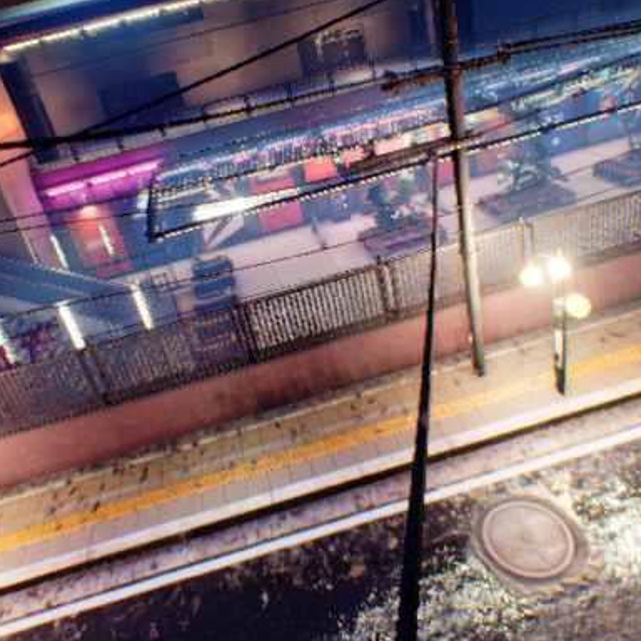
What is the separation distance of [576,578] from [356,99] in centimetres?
2781

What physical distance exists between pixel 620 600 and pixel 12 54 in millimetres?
38011

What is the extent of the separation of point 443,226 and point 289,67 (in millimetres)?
27215

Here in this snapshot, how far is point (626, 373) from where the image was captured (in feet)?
29.6

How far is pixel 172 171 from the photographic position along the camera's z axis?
22806 millimetres

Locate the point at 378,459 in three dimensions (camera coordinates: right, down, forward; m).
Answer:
(0.83, 2.04, 8.46)

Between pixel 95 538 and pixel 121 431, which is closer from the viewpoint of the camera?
pixel 95 538

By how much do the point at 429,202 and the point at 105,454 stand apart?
26342mm

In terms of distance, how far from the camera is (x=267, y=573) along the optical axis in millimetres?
7499

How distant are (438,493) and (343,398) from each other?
2367 millimetres

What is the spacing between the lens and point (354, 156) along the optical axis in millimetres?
31049

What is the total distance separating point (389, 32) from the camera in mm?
47224

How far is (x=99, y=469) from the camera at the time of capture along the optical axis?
9.37 meters

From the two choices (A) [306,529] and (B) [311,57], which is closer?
(A) [306,529]

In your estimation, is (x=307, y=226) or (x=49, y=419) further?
(x=307, y=226)

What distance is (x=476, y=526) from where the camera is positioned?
754cm

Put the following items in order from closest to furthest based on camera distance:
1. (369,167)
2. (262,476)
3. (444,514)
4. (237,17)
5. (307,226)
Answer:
(369,167)
(444,514)
(262,476)
(307,226)
(237,17)

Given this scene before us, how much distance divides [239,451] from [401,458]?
266 centimetres

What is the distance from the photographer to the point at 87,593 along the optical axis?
7.70 m

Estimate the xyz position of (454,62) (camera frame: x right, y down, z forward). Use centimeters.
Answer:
(175, -341, 679)

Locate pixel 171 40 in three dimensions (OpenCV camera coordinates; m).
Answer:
(-13.13, -24.57, 43.39)

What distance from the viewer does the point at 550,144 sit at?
33.7m

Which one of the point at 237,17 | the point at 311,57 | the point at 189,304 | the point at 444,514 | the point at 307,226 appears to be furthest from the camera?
the point at 311,57
